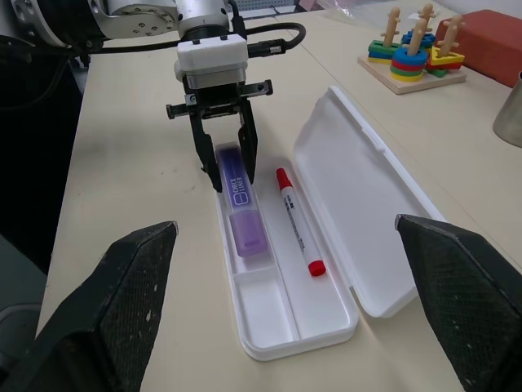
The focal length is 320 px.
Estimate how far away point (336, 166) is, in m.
0.287
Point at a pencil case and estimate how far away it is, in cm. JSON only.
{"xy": [343, 204], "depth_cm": 27.5}
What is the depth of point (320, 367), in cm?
22.4
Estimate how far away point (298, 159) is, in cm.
35.6
